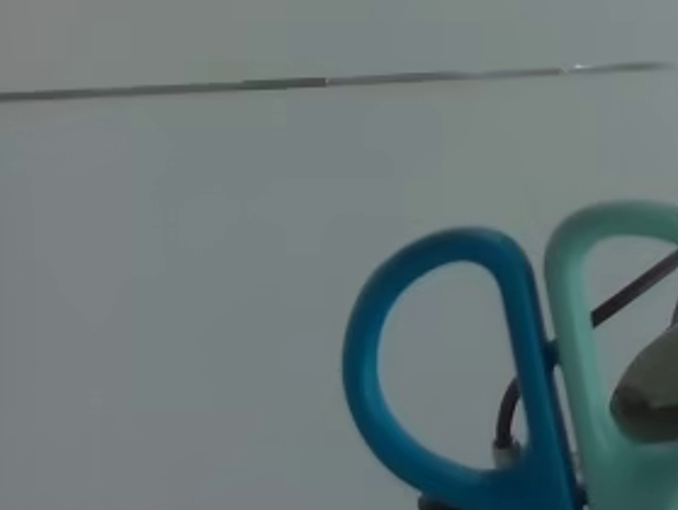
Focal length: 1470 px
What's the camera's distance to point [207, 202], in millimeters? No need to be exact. 796 millimeters.
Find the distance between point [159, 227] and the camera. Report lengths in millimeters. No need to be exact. 797 millimeters.
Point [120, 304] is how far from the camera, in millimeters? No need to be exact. 807 millimeters.
